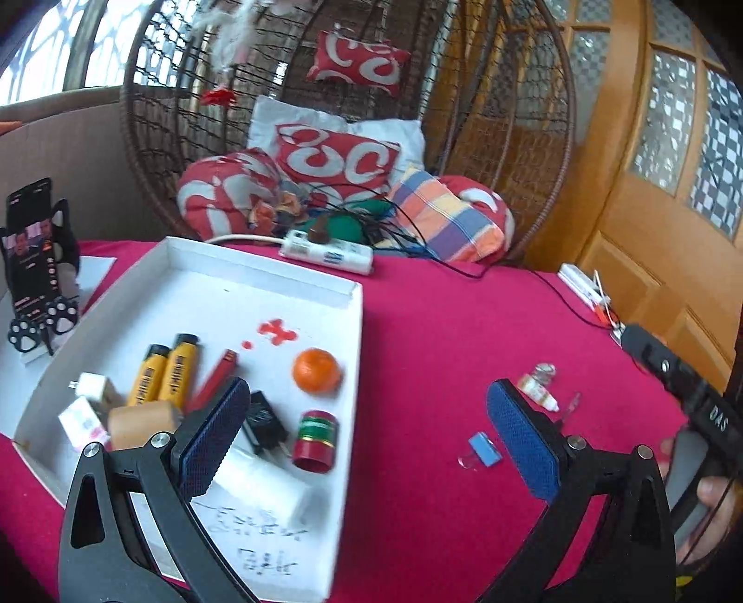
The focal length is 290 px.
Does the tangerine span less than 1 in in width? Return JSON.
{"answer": false}
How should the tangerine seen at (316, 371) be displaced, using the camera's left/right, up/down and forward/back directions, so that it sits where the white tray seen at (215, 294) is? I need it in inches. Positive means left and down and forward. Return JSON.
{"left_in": 5.2, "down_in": -2.6, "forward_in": 2.7}
